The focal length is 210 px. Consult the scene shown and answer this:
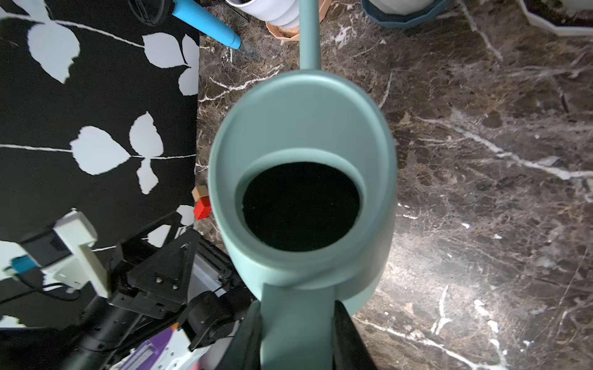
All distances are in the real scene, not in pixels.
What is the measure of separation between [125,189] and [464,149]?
68.7cm

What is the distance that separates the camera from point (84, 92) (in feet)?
1.403

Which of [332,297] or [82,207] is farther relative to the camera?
[82,207]

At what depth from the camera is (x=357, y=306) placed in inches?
3.83

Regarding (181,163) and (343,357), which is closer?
(343,357)

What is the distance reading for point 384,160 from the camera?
0.073 m

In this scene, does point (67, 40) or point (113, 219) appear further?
point (113, 219)

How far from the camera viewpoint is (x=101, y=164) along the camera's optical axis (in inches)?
18.78

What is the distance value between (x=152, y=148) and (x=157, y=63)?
0.194 metres

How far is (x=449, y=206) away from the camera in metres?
0.254

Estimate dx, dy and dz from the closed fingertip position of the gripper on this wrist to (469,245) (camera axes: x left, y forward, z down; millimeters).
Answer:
(-209, 152, 11)

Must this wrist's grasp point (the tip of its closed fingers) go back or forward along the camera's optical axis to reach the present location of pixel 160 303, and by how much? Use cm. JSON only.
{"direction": "forward", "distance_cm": 15.6}

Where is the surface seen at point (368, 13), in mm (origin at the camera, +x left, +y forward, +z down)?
(-97, 267, -213)

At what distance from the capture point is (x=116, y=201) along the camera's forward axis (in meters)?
0.517

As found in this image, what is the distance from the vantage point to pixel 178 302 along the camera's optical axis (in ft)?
0.814

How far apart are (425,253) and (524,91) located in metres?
0.192

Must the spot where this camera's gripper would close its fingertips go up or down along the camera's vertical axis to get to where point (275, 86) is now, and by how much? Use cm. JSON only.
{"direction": "up", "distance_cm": 9.1}

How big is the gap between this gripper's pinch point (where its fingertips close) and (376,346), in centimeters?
32.5

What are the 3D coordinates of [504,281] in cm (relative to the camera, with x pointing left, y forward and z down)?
(-23.6, 23.2, 9.5)

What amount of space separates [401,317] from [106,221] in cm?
66.3

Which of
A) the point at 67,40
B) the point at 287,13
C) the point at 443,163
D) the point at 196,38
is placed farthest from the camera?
the point at 196,38

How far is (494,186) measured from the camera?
0.229 meters

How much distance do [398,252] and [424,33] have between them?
26.4 cm

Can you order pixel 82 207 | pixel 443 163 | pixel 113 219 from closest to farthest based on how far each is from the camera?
pixel 443 163, pixel 82 207, pixel 113 219

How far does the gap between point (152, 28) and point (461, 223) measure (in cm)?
69.6

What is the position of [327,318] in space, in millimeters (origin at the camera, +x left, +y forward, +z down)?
(-11, 70, 40)

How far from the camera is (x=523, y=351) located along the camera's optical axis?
229 mm
